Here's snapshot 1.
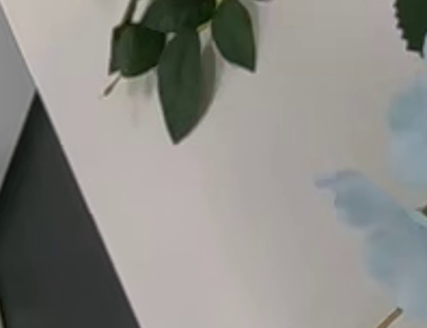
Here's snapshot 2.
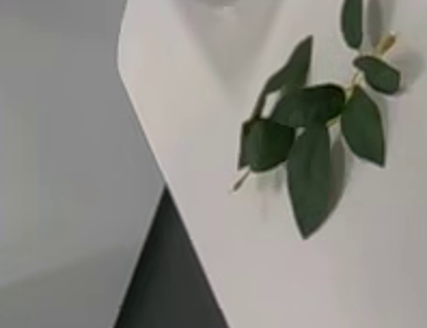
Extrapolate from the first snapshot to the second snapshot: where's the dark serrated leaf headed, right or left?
right
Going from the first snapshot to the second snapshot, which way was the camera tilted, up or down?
up
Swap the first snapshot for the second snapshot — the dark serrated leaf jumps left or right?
right
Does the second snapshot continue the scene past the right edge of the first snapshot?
no
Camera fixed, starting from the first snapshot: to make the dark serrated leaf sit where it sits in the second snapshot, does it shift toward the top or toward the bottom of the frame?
toward the bottom
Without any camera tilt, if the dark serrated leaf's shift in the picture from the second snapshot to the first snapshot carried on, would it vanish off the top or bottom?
top
